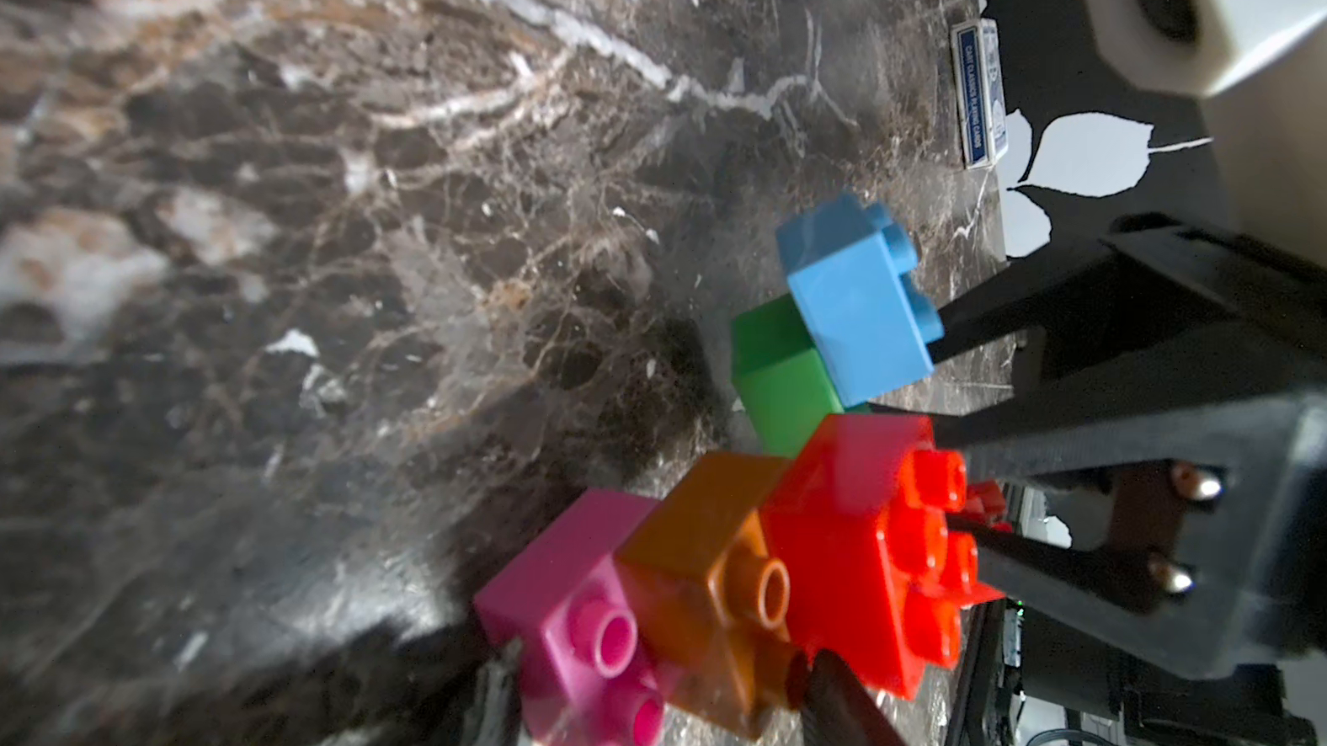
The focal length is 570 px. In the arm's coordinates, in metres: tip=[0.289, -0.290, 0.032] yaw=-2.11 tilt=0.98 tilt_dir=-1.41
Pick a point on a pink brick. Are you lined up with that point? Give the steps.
Pink brick: pixel (591, 702)
Going straight down, the gripper lands at: (648, 677)
Offset right in the image ≈ -0.009 m
Offset up in the image ≈ -0.002 m
Image right, in the arm's axes = (cos(yaw), sin(yaw)) = (cos(-2.11), sin(-2.11)) = (-0.513, -0.858)
Image up, in the arm's axes = (-sin(yaw), cos(yaw)) = (0.858, -0.513)
Move = offset right × image right + offset up × image up = -0.009 × (-0.513, -0.858) + (-0.002) × (0.858, -0.513) = (0.003, 0.009) m
New position = tip + move = (0.289, -0.290) + (0.003, 0.009) = (0.292, -0.281) m
Distance to move = √(0.003² + 0.009²) = 0.009 m
Lined up (within 0.02 m)? 0.009 < 0.02, so yes
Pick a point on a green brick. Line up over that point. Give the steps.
Green brick: pixel (776, 373)
Going straight down, the gripper lands at: (648, 677)
Offset right in the image ≈ 0.035 m
Offset up in the image ≈ 0.049 m
Image right, in the arm's axes = (cos(yaw), sin(yaw)) = (cos(-2.11), sin(-2.11)) = (-0.513, -0.858)
Image up, in the arm's axes = (-sin(yaw), cos(yaw)) = (0.858, -0.513)
Move = offset right × image right + offset up × image up = 0.035 × (-0.513, -0.858) + 0.049 × (0.858, -0.513) = (0.024, -0.055) m
New position = tip + move = (0.289, -0.290) + (0.024, -0.055) = (0.313, -0.345) m
Distance to move = √(0.024² + (-0.055)²) = 0.060 m
Lined up before moving (within 0.02 m)? 0.060 ≥ 0.02, so no
